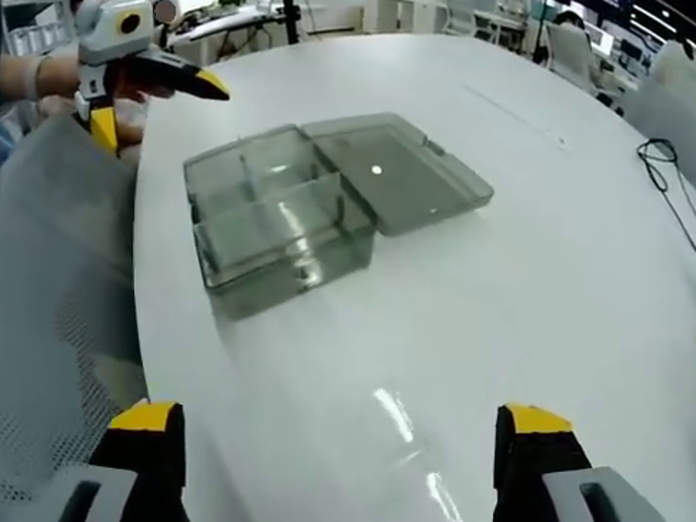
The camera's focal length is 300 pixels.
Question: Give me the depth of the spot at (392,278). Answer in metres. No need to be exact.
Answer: 0.22m

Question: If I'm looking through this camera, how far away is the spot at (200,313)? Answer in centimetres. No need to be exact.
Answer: 20cm

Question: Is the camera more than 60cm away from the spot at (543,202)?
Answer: No

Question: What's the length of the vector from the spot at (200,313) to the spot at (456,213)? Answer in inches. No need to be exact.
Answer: 8in

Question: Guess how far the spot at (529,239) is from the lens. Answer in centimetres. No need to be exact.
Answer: 24cm

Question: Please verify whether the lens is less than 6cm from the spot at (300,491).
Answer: No

